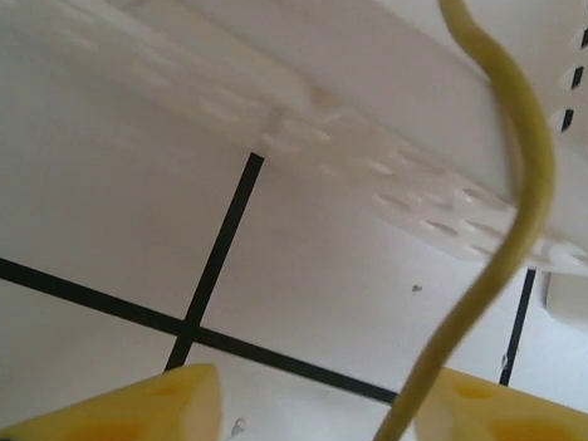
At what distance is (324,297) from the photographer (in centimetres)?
13.3

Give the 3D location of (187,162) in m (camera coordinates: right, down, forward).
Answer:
(-0.026, -0.014, 0.121)

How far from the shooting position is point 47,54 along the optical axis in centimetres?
11.0

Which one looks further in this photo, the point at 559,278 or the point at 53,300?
the point at 559,278

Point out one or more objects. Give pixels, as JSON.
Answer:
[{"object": "yellow cable", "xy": [525, 181]}]

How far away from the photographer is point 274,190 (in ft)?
0.42

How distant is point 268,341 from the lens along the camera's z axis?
0.414ft

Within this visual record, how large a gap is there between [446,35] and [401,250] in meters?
0.07

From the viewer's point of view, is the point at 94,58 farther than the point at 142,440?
Yes

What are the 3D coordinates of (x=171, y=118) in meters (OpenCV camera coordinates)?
(-0.029, -0.025, 0.120)

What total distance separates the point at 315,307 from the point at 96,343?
2.11 inches

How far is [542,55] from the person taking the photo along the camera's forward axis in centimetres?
16.3

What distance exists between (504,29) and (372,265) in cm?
8.9

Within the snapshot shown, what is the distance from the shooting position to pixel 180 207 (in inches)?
4.71

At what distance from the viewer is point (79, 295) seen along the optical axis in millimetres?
111

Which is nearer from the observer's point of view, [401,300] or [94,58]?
[94,58]

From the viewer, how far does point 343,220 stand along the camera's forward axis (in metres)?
0.14

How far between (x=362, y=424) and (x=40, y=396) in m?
0.08
